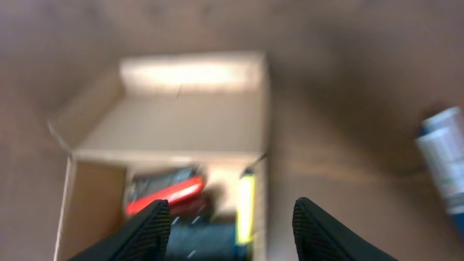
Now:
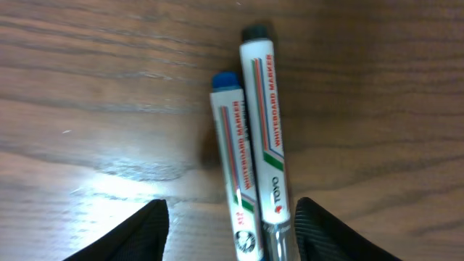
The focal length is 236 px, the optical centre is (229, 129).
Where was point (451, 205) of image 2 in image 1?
out of view
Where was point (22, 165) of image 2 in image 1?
[335, 170]
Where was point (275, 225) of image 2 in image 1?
out of view
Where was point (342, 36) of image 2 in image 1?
out of view
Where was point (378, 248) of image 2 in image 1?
on the gripper
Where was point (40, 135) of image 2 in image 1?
[341, 157]
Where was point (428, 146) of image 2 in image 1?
out of view
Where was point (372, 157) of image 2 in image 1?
out of view
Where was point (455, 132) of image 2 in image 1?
out of view
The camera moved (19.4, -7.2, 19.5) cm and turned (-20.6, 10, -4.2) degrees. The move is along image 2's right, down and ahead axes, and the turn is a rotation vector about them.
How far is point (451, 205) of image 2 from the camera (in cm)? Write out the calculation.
Match in image 1: out of view, so can't triangulate
Depth ≈ 15.0 cm
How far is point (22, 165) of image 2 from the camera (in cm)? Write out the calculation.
Match in image 1: (335, 170)
Lens distortion: small
With the camera's turn undone = (335, 170) rotated by (20.6, -10, 4.2) degrees = (288, 90)
Shift in x = 288 - 22 = 266 px
Pixels from centre = 288 - 229 = 59 px
Depth = (focal length × move right - pixels from centre × move ahead) / shift = (236 × 19.4 - 59 × 19.5) / 266 = (4578.4 - 1150.5) / 266 = 3427.9 / 266 = 12.9 cm
